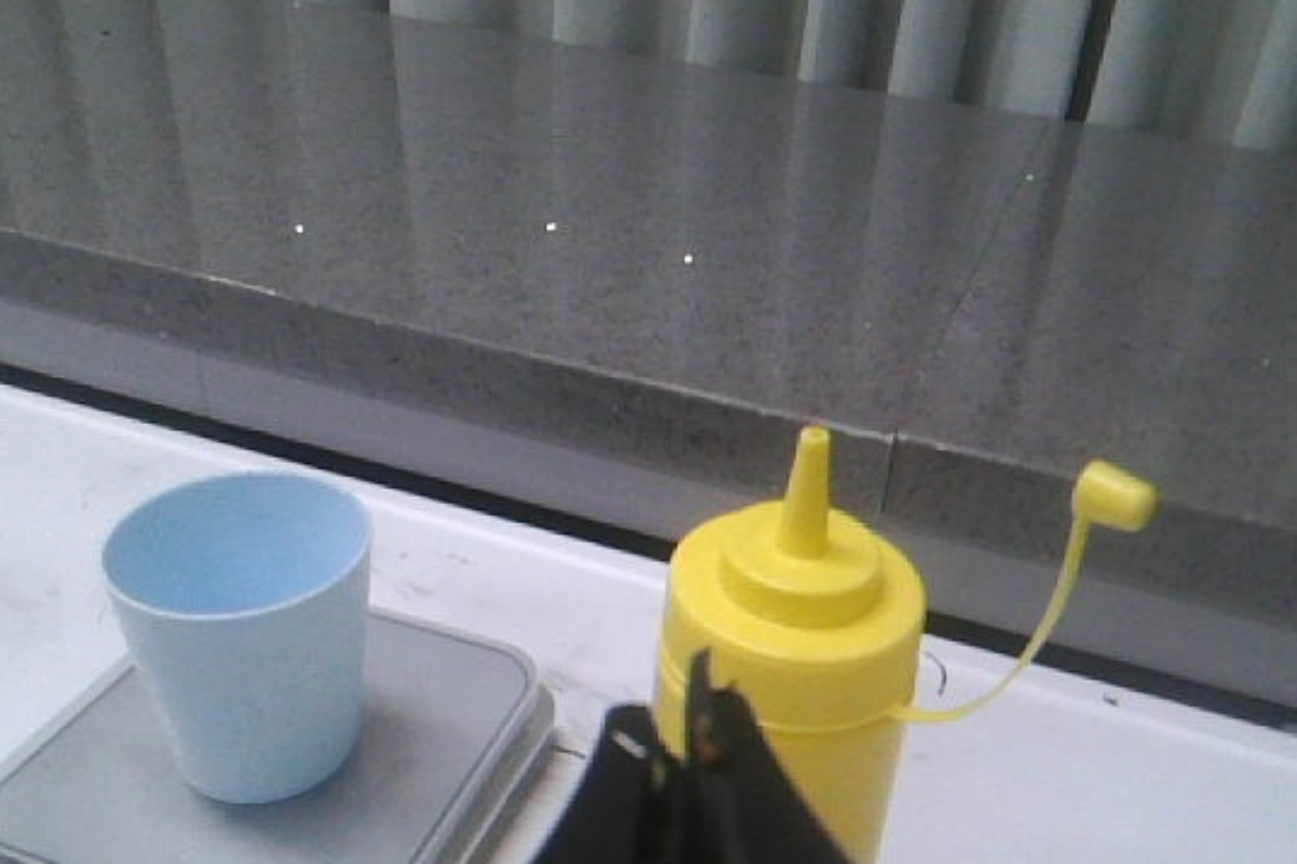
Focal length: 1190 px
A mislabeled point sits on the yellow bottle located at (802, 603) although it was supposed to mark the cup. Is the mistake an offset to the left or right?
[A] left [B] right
B

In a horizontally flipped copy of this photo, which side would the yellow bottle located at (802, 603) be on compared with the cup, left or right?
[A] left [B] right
A

